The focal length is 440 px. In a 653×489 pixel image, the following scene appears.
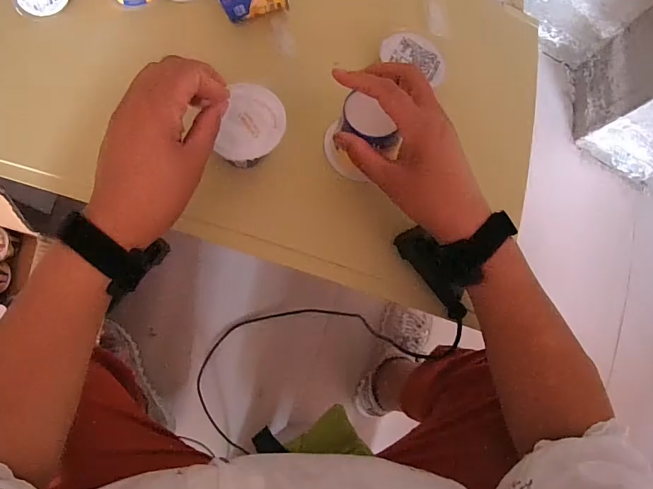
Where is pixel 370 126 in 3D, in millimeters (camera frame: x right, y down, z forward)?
(36, -94, 337)

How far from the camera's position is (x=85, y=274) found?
0.240 meters

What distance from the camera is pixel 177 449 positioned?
15.48 inches

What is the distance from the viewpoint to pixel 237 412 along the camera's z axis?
2.519ft

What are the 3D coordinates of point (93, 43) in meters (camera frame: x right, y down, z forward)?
(-0.246, -0.230, 0.394)

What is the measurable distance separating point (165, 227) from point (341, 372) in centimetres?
62.2

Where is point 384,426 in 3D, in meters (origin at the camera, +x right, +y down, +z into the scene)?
(0.125, 0.359, 0.813)

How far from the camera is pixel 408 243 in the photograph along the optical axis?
376mm

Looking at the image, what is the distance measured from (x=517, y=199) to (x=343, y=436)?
0.347 m

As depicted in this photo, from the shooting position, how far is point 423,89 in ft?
1.050

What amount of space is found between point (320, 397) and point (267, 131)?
0.604m

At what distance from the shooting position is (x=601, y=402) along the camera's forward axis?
0.281 m

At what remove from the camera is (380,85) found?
1.014 feet

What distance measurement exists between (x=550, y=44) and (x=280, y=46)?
1.000 metres

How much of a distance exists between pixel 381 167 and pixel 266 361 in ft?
1.851

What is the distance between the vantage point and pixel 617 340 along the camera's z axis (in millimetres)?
962

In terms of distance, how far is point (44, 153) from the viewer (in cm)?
37.0
